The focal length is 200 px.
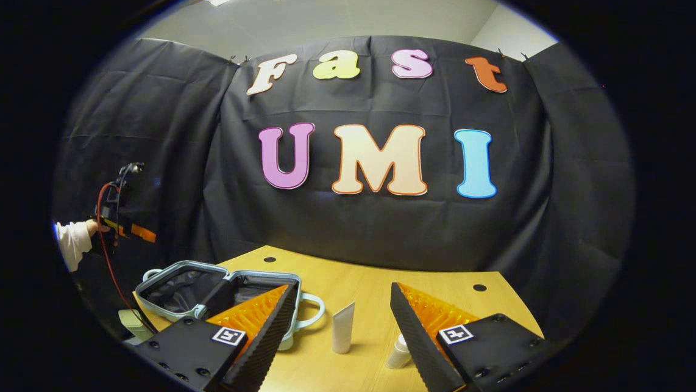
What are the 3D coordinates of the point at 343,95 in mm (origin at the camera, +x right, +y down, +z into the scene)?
(-20, -539, 820)

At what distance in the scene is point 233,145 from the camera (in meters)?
0.930

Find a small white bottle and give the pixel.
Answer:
(398, 352)

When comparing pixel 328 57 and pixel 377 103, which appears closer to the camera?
pixel 377 103

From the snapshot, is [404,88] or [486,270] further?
[404,88]

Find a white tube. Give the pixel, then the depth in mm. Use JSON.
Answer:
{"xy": [342, 328], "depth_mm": 291}

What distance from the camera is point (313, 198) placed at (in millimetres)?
826

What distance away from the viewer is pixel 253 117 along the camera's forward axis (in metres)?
0.921

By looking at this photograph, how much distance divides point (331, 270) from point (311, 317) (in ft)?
1.022

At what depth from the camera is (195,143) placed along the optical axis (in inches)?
33.52

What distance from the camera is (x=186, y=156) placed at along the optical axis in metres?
0.804

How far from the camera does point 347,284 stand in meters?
0.652

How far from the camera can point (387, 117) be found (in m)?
0.766

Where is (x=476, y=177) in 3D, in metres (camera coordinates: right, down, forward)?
(0.505, -0.087, 0.653)

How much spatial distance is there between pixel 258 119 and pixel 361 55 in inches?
27.91

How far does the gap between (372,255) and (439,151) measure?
56.1cm

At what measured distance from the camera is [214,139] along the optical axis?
95.7cm

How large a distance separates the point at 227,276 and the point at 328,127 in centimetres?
75.7

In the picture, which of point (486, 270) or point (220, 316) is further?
point (486, 270)
